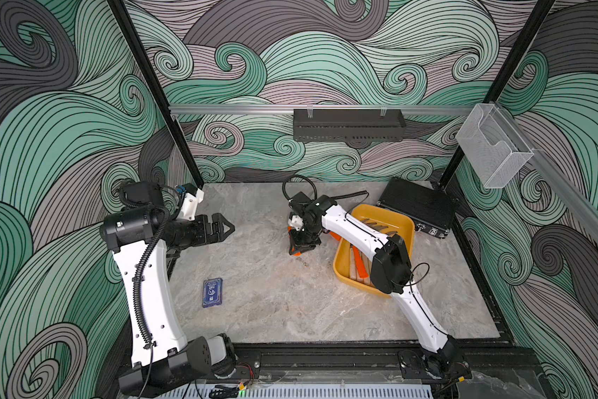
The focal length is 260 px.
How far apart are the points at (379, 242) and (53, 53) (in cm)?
84.2
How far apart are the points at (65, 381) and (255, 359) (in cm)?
43.9
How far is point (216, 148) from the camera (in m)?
1.132
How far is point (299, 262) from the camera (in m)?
0.974
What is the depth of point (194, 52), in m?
0.827
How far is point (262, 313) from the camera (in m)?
0.849
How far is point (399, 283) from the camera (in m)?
0.620
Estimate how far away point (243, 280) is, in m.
0.924
